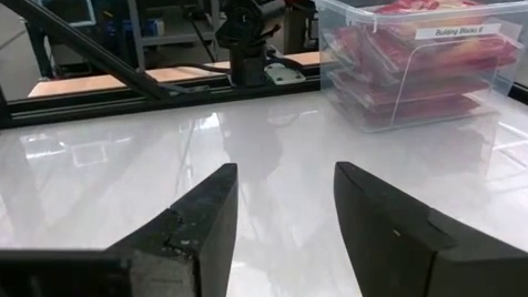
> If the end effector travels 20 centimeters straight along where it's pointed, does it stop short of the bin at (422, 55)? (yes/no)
Yes
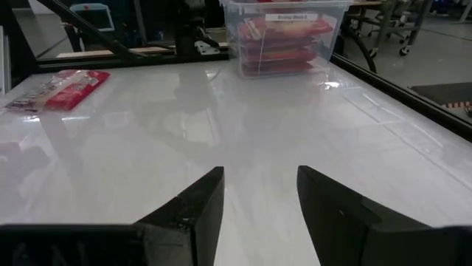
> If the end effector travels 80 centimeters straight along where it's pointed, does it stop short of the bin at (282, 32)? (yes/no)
No
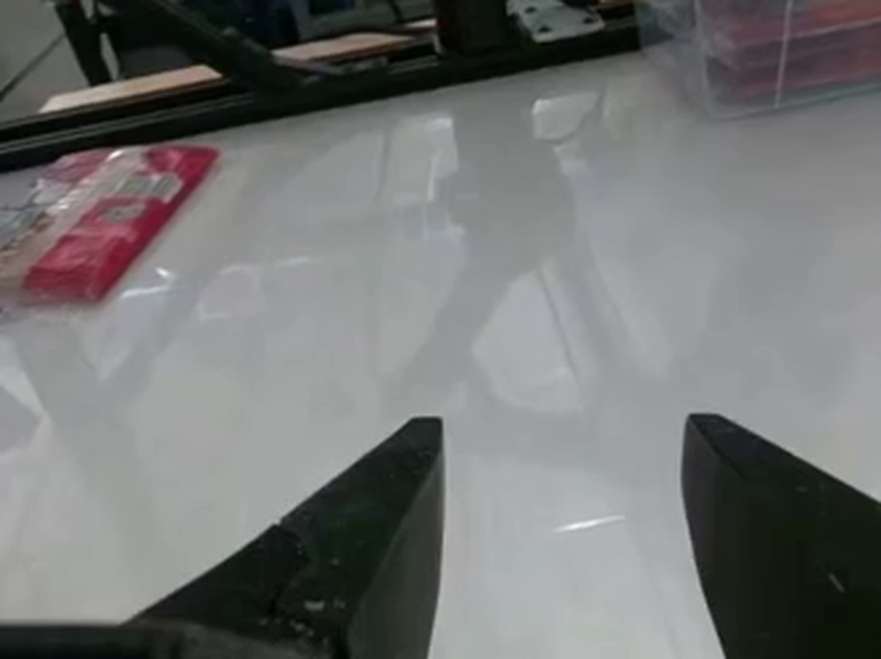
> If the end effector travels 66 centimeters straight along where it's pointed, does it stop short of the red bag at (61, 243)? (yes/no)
No
